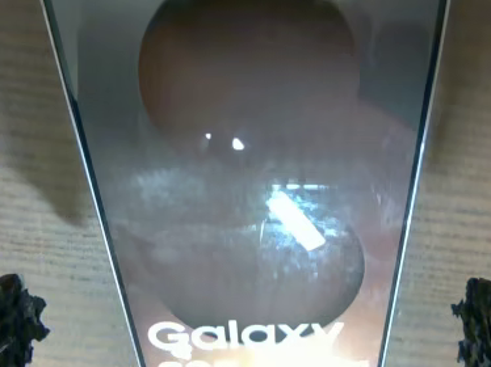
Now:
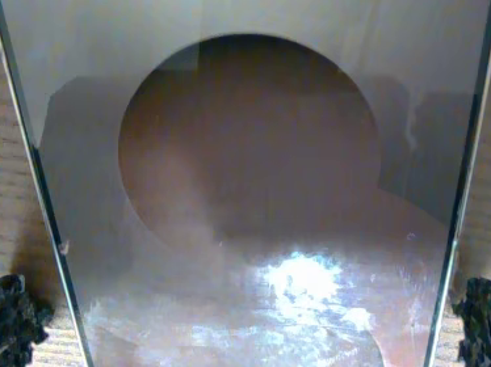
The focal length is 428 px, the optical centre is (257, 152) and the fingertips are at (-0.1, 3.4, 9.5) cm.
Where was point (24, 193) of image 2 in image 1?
[55, 115]
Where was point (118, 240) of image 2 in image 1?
[139, 153]
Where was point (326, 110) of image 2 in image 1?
[312, 33]
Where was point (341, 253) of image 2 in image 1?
[327, 159]
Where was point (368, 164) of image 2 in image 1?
[347, 83]
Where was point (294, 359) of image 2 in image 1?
[289, 254]
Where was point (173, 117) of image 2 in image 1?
[184, 44]
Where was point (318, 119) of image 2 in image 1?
[305, 44]
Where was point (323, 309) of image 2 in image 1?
[313, 208]
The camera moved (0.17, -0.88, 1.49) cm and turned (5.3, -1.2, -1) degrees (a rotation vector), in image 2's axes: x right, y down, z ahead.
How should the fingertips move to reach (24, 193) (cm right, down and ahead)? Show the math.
Match in image 1: (55, 115)
Lens distortion: small
Corrected for the turn = (55, 115) rotated by (-5.3, 1.2, 1) degrees = (67, 151)
Shift in x = 67 - 24 = 43 px
Pixels from centre = 67 - 257 = -190 px
Depth = (focal length · move right - pixels from centre · move ahead) / shift = (428 · 0.17 - (-190) · 1.49) / 43 = (72.76 - (-283.1)) / 43 = 355.86 / 43 = 8.3 cm
Right of the camera = (x - centre x) · depth / focal length = (24 - 257) · 8.3 / 428 = -4.5 cm
Down from the camera = (y - centre y) · depth / focal length = (193 - 152) · 8.3 / 428 = 0.8 cm
From the fingertips = (right, down, depth) - fingertips = (-4.5, 0.8, 8.3) - (-0.1, 3.4, 9.5) = (-4.4, -2.6, -1.2) cm
Would the fingertips close on that exact spot? no
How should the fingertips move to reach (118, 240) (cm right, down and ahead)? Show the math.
Match in image 1: (139, 153)
Lens distortion: small
Corrected for the turn = (139, 153) rotated by (-5.3, 1.2, 1) degrees = (148, 191)
Shift in y = 191 - 240 = -49 px
Pixels from centre = 191 - 152 = 39 px
Depth = (focal length · move down - pixels from centre · move ahead) / shift = (428 · (-0.88) - 39 · 1.49) / (-49) = (-376.64 - 58.11) / (-49) = -434.75 / (-49) = 8.9 cm
Right of the camera = (x - centre x) · depth / focal length = (118 - 257) · 8.9 / 428 = -2.9 cm
Down from the camera = (y - centre y) · depth / focal length = (240 - 152) · 8.9 / 428 = 1.8 cm
From the fingertips = (right, down, depth) - fingertips = (-2.9, 1.8, 8.9) - (-0.1, 3.4, 9.5) = (-2.8, -1.6, -0.6) cm
Would the fingertips close on that exact spot? maybe
